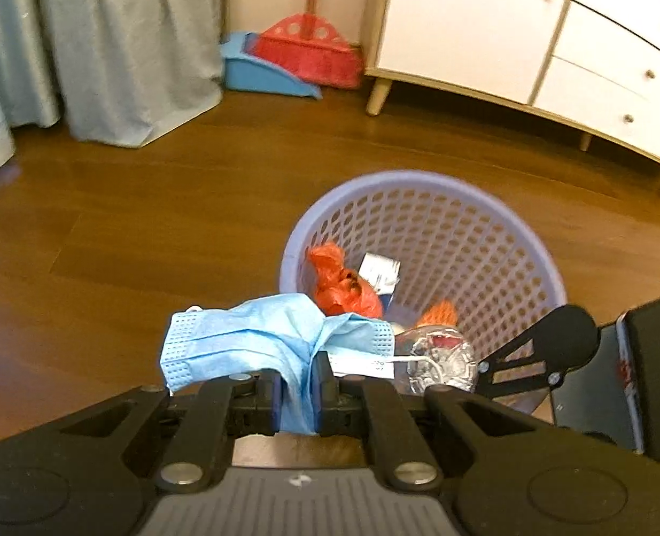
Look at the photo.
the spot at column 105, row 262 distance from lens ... 51 centimeters
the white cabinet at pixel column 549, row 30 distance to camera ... 63 centimeters
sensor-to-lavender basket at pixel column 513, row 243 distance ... 36 centimeters
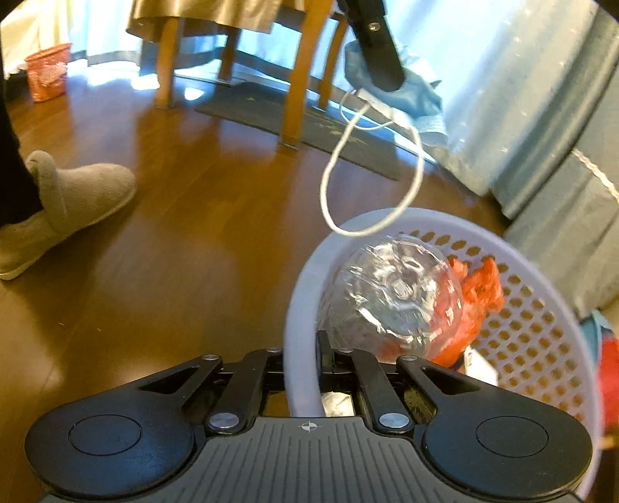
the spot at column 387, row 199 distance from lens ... 53 centimeters
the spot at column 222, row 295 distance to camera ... 30 centimeters
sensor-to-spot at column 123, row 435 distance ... 5 centimeters
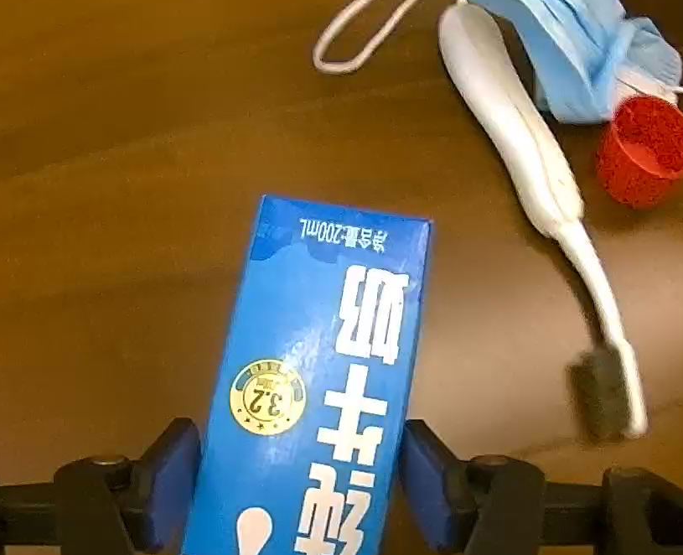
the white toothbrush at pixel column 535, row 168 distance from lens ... 20 centimeters
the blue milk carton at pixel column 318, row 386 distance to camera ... 14 centimeters
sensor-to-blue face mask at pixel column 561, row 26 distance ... 18 centimeters
